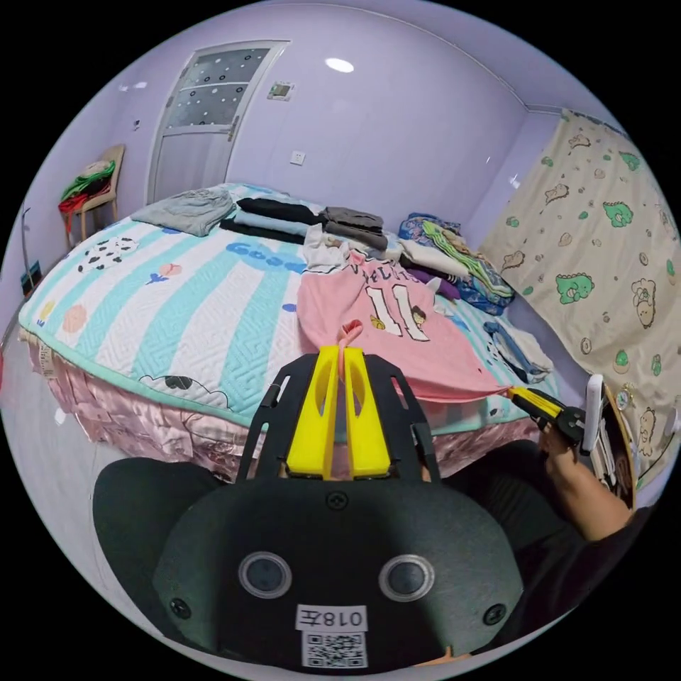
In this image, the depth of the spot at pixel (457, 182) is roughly 1.35 metres.
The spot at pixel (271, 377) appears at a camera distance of 0.30 metres.
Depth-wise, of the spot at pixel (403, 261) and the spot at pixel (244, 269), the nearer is the spot at pixel (244, 269).
